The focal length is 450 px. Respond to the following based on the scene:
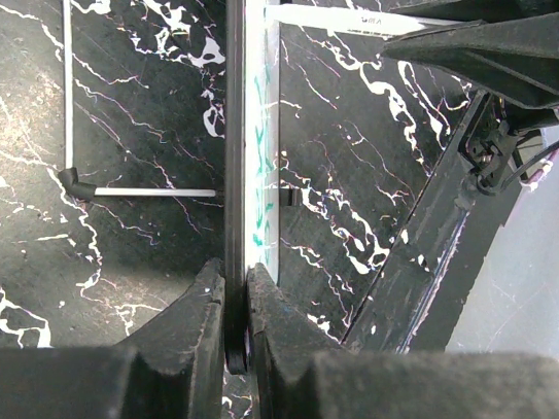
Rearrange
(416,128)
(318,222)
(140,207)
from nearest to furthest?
(140,207)
(318,222)
(416,128)

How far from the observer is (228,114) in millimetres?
127

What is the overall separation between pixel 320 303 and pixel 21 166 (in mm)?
249

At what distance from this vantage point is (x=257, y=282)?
0.117m

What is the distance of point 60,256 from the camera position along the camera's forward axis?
0.864 feet

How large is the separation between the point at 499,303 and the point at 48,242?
47.8cm

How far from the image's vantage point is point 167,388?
4.3cm

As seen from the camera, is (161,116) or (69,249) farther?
(161,116)

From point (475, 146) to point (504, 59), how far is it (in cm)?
33.3

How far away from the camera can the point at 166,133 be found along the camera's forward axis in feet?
1.005

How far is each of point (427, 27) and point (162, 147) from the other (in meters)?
0.183

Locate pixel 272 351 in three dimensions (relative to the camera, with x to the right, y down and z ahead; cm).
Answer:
(-0.1, 2.3, 7.3)

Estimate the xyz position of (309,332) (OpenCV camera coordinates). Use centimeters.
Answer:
(0.6, 2.4, 8.6)

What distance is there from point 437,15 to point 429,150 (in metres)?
0.277

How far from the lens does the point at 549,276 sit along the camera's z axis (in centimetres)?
58.7

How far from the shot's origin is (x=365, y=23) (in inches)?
7.92

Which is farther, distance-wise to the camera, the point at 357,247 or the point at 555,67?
the point at 357,247

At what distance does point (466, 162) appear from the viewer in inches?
19.67

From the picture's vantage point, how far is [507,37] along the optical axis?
6.93 inches

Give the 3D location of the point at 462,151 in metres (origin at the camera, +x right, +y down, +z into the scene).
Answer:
(0.195, -0.062, 0.495)

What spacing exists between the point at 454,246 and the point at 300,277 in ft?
0.662

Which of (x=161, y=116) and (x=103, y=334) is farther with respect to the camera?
(x=161, y=116)

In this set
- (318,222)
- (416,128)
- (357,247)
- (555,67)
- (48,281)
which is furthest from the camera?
(416,128)
